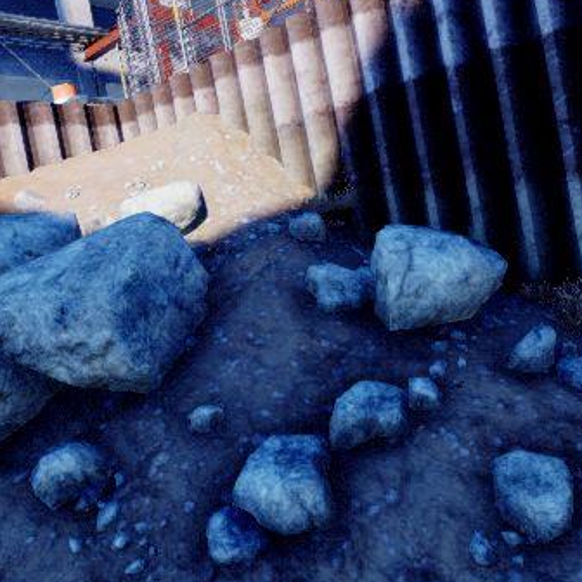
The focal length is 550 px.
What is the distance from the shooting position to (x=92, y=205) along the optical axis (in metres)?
7.49

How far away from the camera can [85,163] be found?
339 inches

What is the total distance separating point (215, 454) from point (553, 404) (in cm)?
204

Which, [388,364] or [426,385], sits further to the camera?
[388,364]

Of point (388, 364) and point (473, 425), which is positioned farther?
point (388, 364)

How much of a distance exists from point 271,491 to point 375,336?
1509mm

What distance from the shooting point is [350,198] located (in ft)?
20.9

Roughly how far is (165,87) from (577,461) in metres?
7.85

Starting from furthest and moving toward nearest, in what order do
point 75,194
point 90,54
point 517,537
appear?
point 90,54, point 75,194, point 517,537

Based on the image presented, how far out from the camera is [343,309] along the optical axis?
4.45 metres

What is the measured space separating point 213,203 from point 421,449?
163 inches

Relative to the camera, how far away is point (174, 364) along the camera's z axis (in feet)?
14.3

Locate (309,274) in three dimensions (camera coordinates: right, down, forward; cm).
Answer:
(17, -16, 464)

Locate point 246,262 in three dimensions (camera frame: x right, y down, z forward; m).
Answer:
(-0.39, -0.30, 5.38)

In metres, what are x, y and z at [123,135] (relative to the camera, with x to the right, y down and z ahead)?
(-2.75, -2.65, 9.46)

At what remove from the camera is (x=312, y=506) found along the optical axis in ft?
9.72

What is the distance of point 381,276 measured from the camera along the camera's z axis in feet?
13.6

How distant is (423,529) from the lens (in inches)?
114

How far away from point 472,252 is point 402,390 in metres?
1.25

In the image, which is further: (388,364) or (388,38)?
(388,38)

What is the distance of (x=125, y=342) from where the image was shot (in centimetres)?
395

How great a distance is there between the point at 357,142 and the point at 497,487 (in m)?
4.43

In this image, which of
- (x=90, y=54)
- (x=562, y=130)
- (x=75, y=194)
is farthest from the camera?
(x=90, y=54)
